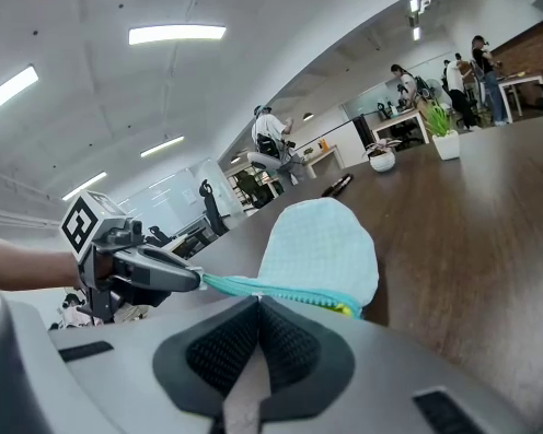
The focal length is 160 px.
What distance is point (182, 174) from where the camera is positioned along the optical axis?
4882 millimetres

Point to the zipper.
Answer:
(277, 291)

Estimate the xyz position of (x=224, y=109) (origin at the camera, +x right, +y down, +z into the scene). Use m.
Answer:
(-1.213, -2.887, 3.861)

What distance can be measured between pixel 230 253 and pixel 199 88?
468.5 cm

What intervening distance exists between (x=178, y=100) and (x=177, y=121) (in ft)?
2.961

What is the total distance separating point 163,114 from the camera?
337.7cm

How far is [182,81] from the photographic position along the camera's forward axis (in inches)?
108.04

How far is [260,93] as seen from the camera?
2945 mm

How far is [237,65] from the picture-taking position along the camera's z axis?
9.061 ft

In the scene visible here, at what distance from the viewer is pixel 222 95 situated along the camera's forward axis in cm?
356.5

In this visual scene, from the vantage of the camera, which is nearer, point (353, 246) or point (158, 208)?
point (353, 246)

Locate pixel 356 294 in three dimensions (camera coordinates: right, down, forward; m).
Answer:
(0.078, 0.070, 0.135)

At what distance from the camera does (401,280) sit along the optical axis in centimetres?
12.2

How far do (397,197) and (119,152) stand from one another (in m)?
5.651

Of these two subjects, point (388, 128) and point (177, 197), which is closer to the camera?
point (388, 128)

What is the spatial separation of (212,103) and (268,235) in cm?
511.9

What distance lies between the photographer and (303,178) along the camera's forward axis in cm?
203.3

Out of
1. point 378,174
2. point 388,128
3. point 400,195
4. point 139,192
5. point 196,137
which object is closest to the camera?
point 400,195
